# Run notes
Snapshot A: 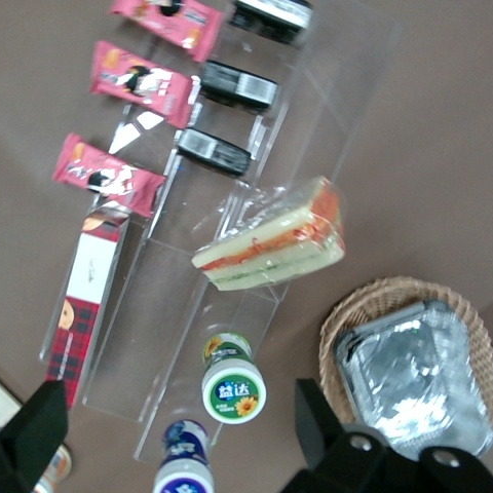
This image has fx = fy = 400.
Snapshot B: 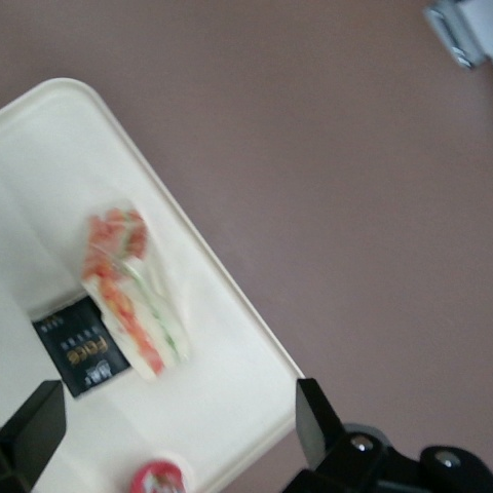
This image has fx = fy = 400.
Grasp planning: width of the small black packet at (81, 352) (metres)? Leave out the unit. 0.048
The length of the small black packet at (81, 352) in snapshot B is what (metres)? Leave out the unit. 0.070
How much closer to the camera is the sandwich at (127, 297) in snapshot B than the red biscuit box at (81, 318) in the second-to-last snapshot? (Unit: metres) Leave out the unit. 0.108
